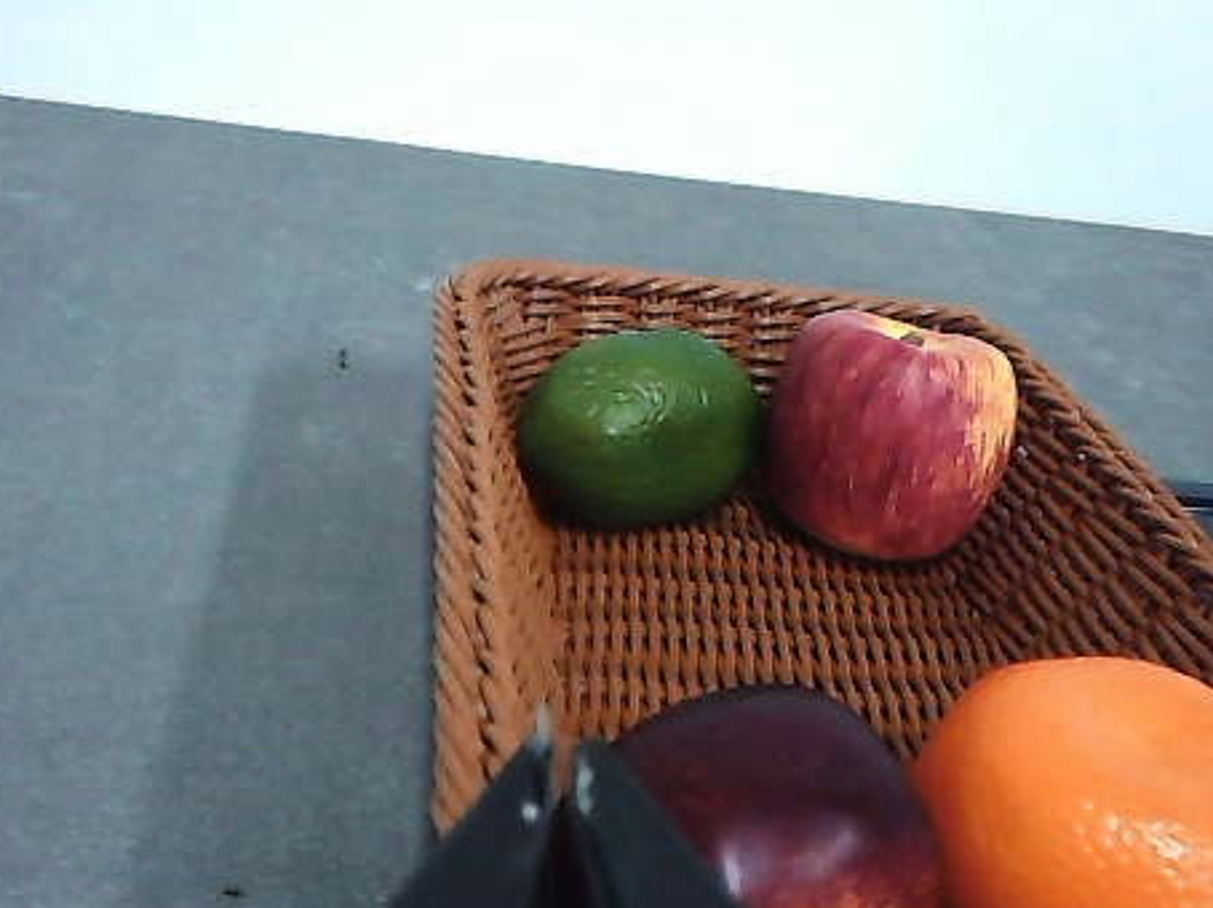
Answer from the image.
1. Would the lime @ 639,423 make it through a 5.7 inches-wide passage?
Yes.
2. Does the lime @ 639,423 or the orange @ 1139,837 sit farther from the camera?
The lime is further away.
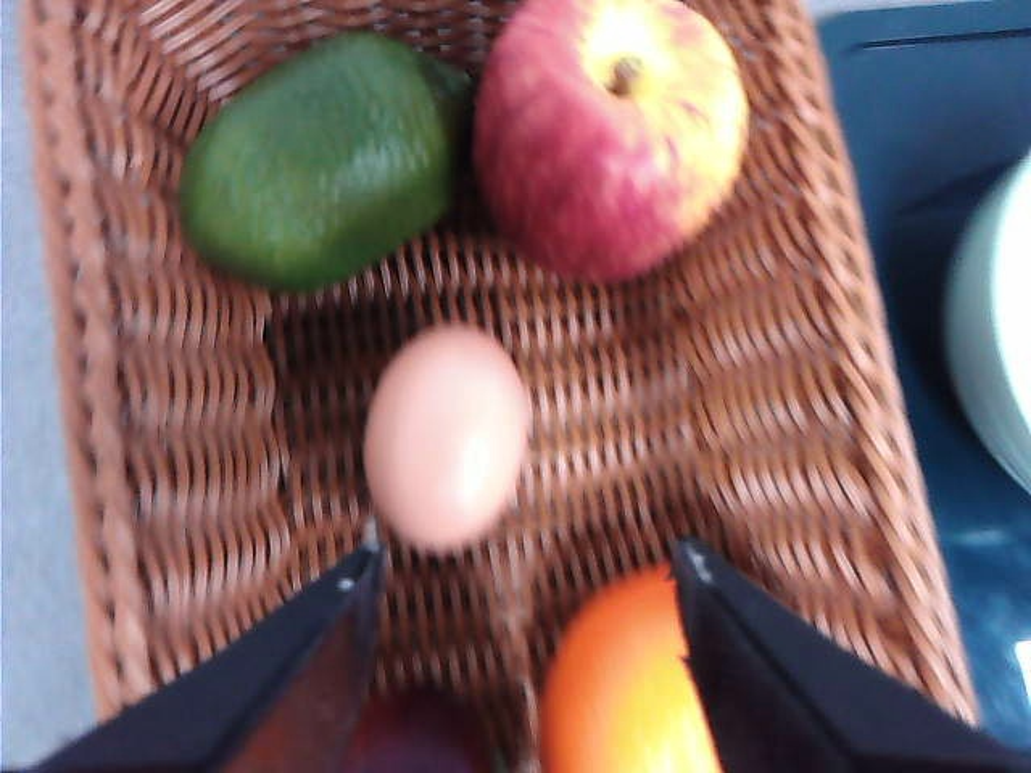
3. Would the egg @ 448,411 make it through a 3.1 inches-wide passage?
Yes.
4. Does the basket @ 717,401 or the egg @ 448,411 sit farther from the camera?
The basket is further away.
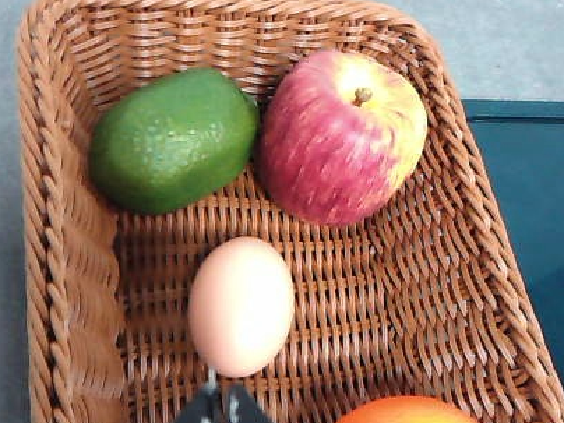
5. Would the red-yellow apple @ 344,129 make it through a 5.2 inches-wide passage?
Yes.
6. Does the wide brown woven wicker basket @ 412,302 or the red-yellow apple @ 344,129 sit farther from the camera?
The wide brown woven wicker basket is further away.
